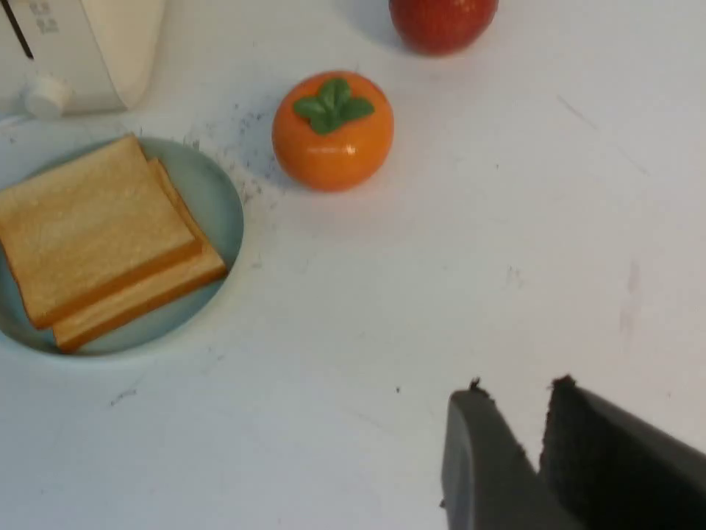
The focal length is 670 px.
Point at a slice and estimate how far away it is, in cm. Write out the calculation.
Position in the image: (92, 232)
Edges: (9, 265), (161, 190)
Size in the image = sqrt((161 - 9)^2 + (265 - 190)^2) = 169 px
True size: about 10.9 cm
Depth = focal length * true size / size in the image = 670 * 10.9 / 169 = 43.2 cm
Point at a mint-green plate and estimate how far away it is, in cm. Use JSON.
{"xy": [200, 179], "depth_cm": 48.4}
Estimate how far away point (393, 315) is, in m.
0.41
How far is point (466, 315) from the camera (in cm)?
40.4
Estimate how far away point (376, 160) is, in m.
0.44
